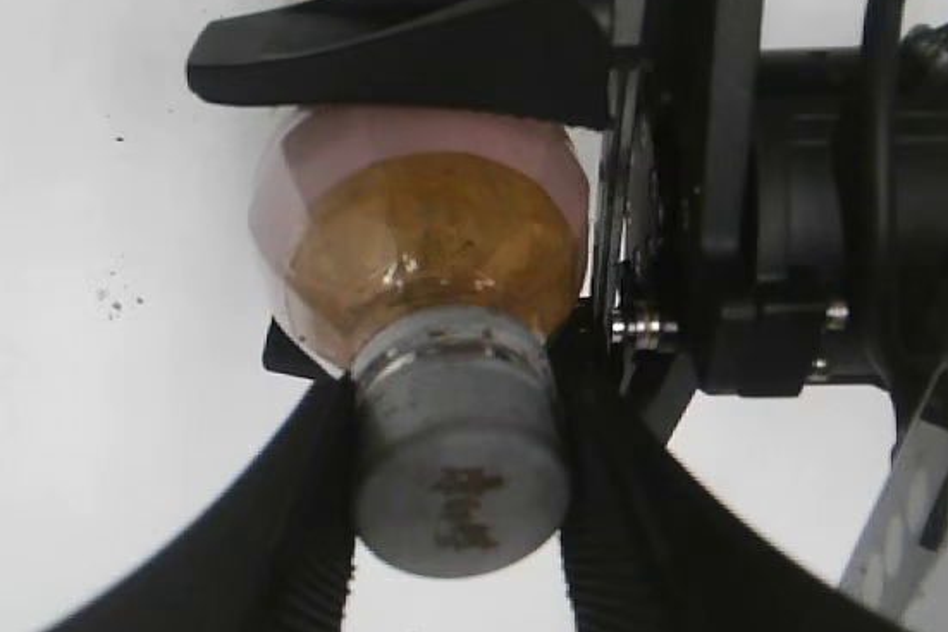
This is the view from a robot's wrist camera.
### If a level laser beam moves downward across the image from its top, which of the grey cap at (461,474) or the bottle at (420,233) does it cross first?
The bottle.

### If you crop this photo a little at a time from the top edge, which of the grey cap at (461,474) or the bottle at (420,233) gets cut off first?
The bottle.

